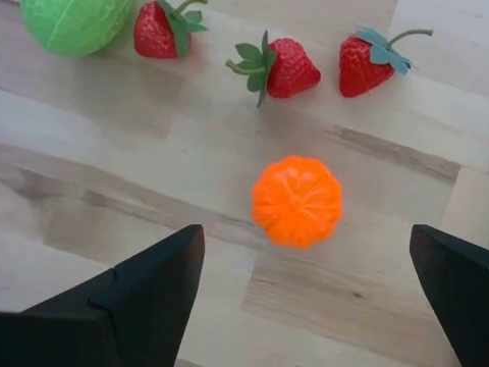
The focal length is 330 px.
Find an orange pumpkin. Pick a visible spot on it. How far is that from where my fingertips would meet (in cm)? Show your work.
Where the fingertips would meet: pixel (318, 239), depth: about 10.9 cm
Orange pumpkin: pixel (297, 189), depth: about 17.4 cm
Forward = object depth - fingertip depth = 17.4 - 10.9 = 6.5 cm
Right of the fingertips: about -0.4 cm
Down from the fingertips: about -1.5 cm
Distance = sqrt(forward^2 + right^2 + down^2) = sqrt(6.5^2 + (-0.4)^2 + (-1.5)^2) = 6.7 cm
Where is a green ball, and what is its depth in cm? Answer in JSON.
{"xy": [73, 25], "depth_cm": 17.1}
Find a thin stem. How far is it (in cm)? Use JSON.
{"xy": [411, 32], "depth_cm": 20.4}
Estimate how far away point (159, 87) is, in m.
0.210
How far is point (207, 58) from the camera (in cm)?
20.8
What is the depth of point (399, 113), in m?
0.207
